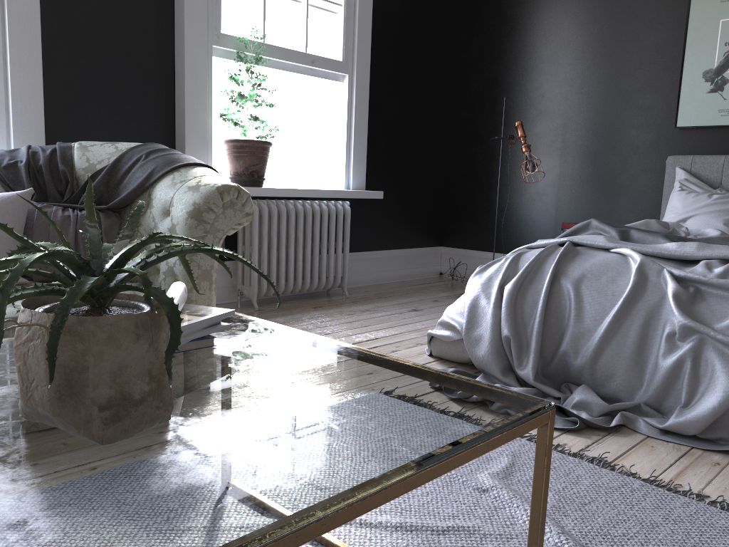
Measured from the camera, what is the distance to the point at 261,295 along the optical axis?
4831 mm

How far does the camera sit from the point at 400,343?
3.91 m

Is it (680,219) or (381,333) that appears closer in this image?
(381,333)

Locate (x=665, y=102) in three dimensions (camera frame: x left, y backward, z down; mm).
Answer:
(-2504, -5243, -1527)

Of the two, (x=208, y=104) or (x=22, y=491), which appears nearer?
(x=22, y=491)

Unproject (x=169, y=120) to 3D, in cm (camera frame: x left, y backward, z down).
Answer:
(138, -446, -117)

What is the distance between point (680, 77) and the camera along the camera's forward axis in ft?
16.7

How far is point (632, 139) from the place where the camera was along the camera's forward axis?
5.45 meters

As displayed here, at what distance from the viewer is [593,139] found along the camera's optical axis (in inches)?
224

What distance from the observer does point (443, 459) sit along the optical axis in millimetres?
948

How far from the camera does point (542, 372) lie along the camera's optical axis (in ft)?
9.85

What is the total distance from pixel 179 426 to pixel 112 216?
7.93 ft

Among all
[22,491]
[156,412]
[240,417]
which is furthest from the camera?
[240,417]

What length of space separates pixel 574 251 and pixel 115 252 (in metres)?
2.72

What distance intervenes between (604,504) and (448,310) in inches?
65.4

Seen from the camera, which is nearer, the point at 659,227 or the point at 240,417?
the point at 240,417

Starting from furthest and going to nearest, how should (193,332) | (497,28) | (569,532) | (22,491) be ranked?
1. (497,28)
2. (569,532)
3. (193,332)
4. (22,491)

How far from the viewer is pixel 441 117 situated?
21.9 feet

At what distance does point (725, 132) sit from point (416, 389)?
483cm

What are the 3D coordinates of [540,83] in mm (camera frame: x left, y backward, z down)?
(-1674, -5997, -1922)

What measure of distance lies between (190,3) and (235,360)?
371 centimetres

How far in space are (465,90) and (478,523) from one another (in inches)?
218

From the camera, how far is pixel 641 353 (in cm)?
275
